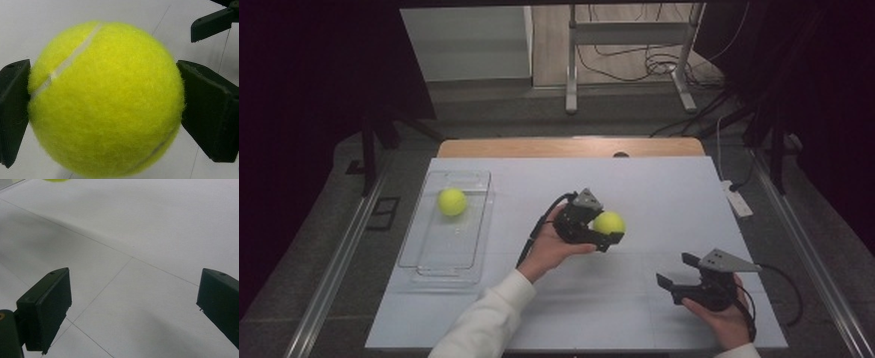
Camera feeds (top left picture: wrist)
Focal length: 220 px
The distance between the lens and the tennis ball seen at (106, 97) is 8 cm.
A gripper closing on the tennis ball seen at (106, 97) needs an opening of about 7 cm.
